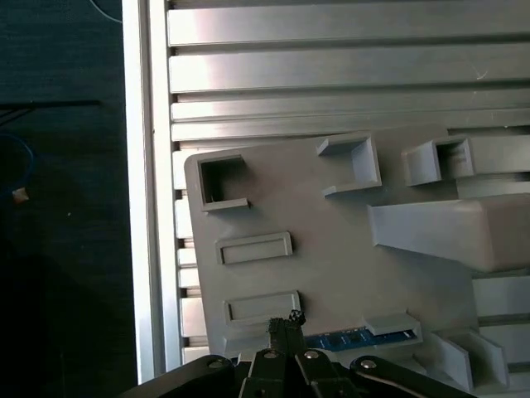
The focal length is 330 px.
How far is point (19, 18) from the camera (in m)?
1.129
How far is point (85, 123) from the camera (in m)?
1.102
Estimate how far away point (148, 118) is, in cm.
27.1
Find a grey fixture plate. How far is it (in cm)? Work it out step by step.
Position in the image: (346, 279)
Edges: (318, 138), (340, 329)
Size in pixels = sqrt((340 - 318)^2 + (329 - 138)^2) = 192 px
Real size ≈ 15.4 cm
Distance from the camera = focal length * real size / size in pixels = 330 * 15.4 / 192 = 26.5 cm
